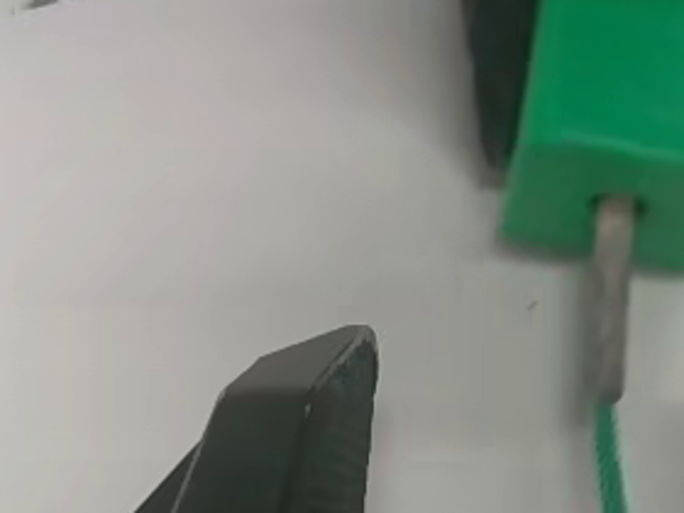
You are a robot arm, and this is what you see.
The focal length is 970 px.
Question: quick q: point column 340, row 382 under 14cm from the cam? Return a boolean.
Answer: True

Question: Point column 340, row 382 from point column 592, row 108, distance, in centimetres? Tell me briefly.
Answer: approx 4.7cm

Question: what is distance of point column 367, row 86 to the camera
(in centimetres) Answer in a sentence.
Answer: I'd estimate 14.4cm.

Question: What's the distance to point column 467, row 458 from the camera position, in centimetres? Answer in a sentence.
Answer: Its depth is about 11.6cm.

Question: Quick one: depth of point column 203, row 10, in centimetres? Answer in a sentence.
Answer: I'd say 15.3cm.

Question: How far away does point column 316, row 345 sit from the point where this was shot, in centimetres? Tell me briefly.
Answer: 8.9cm from the camera.

